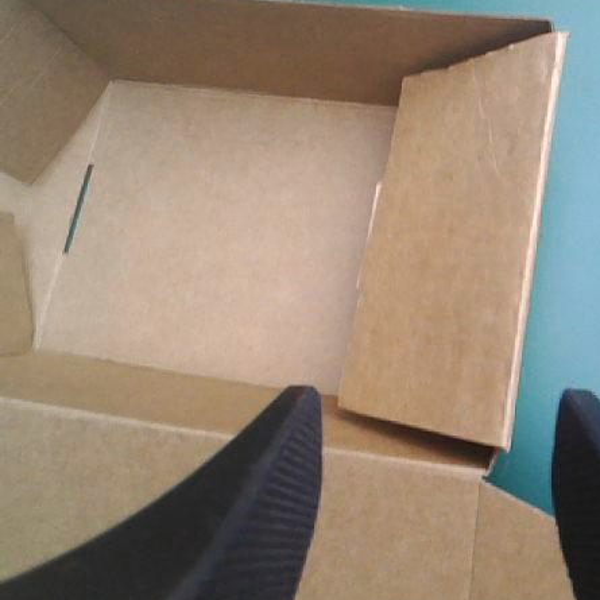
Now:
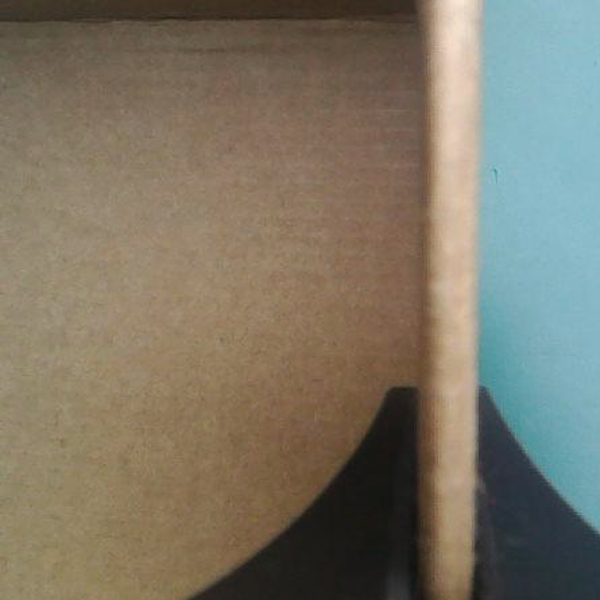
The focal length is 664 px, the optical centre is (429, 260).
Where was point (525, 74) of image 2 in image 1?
out of view
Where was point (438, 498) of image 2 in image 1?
moved
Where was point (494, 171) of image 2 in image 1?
out of view
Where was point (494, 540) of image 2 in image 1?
on the gripper
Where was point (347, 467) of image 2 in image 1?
on the gripper
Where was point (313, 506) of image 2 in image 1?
on the gripper
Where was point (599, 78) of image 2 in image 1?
out of view
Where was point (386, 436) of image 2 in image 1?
on the gripper
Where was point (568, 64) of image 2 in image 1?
out of view
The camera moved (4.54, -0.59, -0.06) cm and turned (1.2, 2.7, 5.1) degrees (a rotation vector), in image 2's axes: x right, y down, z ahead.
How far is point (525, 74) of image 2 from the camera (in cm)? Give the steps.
Match in image 1: out of view, so can't triangulate
Estimated depth ≈ 39.8 cm
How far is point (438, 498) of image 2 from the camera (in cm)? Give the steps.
Match in image 1: it moved, so can't triangulate
Estimated depth ≈ 7.0 cm
